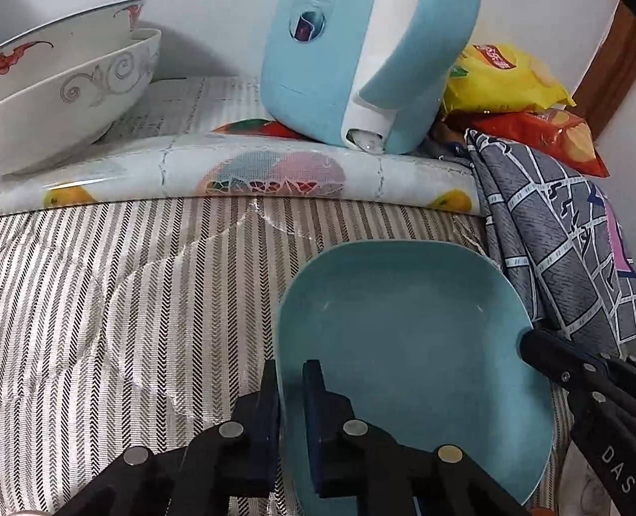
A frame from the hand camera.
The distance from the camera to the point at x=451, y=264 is 15.6 centimetres.
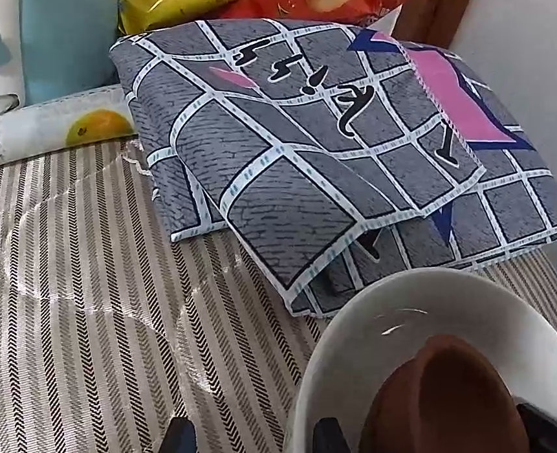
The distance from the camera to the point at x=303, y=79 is 21.7 centimetres.
